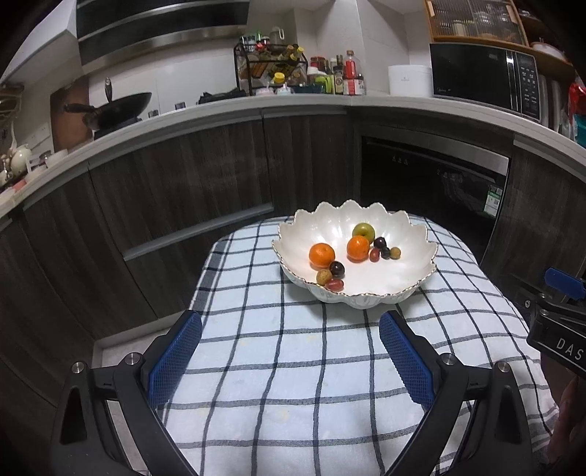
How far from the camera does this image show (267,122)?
0.656 metres

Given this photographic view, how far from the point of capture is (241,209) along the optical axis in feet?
2.526

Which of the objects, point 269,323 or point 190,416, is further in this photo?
point 269,323

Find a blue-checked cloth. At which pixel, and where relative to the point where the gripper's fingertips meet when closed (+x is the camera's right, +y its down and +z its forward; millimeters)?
(293, 352), offset (4, 98, 139)

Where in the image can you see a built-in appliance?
(432, 179)

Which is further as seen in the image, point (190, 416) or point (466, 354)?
point (466, 354)

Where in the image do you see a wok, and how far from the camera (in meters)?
(121,106), 0.516 meters

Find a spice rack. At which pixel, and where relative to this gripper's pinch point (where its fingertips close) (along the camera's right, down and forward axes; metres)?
(271,70), offset (-0.097, -0.961, 0.758)

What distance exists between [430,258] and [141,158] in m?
0.754

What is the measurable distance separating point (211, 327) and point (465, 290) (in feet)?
1.412

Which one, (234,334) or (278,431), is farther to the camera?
(234,334)

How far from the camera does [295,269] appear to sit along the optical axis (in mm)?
372

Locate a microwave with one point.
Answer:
(483, 79)

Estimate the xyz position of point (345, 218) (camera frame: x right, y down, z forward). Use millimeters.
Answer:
(120, -67, 476)

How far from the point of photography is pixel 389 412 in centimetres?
18.1

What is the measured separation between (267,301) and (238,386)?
5.80 inches

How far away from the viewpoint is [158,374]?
63mm

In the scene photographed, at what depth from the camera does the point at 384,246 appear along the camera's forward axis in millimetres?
414

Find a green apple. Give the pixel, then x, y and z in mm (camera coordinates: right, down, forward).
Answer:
[363, 231], at (142, -35, 418)

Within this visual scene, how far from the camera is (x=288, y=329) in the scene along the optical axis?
30.1cm

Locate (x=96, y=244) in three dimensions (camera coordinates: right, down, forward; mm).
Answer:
(-646, -17, 545)

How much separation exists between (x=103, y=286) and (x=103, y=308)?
116 mm

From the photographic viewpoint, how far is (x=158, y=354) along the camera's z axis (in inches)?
2.74
